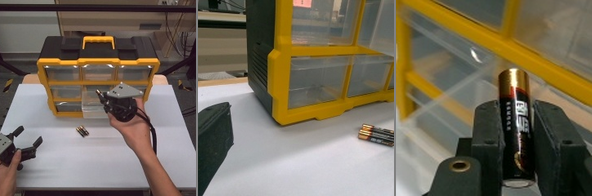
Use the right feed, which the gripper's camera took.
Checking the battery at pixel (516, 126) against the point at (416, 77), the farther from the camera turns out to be the point at (416, 77).
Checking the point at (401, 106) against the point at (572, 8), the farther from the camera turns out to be the point at (401, 106).
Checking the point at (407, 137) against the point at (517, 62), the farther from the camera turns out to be the point at (407, 137).
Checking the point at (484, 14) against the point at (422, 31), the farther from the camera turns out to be the point at (422, 31).
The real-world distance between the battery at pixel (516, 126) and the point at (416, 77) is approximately 24 cm.
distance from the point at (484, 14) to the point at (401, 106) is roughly 19 cm
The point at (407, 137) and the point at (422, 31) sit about 20 cm from each other.
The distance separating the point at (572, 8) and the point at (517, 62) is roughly 6 cm.
